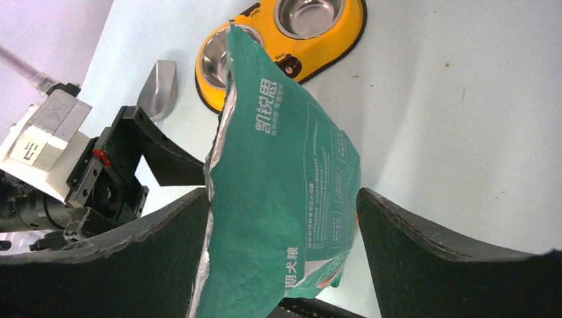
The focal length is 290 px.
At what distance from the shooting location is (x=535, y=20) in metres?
0.456

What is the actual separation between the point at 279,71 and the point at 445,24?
440 mm

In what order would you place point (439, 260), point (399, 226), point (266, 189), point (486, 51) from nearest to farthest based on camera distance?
point (439, 260)
point (399, 226)
point (266, 189)
point (486, 51)

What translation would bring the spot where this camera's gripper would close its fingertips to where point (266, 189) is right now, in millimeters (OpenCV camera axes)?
(-11, 3, 50)

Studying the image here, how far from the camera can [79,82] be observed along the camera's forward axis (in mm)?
768

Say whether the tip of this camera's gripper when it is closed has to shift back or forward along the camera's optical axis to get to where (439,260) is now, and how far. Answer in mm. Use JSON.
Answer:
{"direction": "back", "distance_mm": 80}

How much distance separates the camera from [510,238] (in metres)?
0.411

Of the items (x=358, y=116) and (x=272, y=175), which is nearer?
(x=272, y=175)

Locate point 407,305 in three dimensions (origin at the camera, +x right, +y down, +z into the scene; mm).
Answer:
(39, 45, 88)

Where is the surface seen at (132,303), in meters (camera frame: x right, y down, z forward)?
(-0.040, 0.038, 0.074)

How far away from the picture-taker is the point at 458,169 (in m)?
0.448

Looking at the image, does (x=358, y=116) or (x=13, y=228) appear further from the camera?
(x=358, y=116)

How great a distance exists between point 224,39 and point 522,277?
0.624m

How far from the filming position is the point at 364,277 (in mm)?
458

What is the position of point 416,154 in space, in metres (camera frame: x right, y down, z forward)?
(0.220, -0.009, 0.470)

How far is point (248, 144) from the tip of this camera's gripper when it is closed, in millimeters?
52

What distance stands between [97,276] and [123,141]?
0.234 m

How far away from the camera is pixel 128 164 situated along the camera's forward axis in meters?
0.268

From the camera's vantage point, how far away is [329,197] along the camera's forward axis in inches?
10.08

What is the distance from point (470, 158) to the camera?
44.5 centimetres

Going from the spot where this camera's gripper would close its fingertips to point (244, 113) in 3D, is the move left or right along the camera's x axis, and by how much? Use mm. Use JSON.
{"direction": "left", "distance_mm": 24}

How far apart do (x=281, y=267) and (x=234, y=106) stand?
11.7 cm

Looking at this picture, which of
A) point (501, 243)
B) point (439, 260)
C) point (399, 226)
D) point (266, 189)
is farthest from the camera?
point (501, 243)

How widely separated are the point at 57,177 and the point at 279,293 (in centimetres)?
17.7

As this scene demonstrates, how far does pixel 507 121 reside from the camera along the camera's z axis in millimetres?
440

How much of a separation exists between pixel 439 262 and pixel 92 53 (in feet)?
3.184

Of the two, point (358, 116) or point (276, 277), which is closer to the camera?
point (276, 277)
